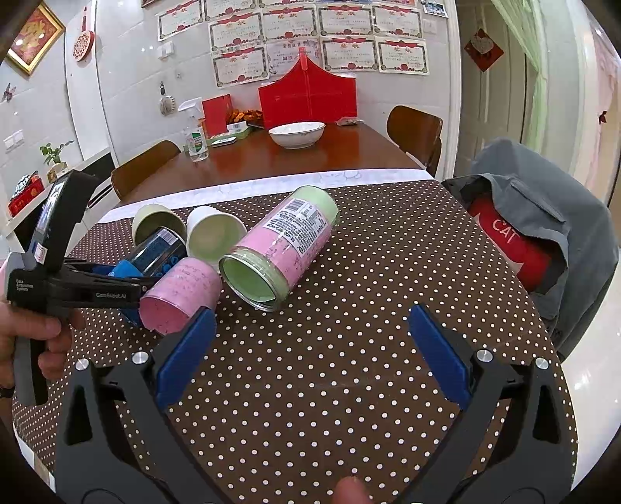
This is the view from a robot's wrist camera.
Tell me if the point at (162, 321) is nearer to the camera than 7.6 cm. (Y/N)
N
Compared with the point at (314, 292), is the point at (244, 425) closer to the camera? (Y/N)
Y
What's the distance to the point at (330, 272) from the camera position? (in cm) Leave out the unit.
26
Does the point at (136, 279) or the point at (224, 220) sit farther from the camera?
point at (224, 220)
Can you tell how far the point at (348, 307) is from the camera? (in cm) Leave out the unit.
22
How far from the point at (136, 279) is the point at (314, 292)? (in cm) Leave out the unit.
18
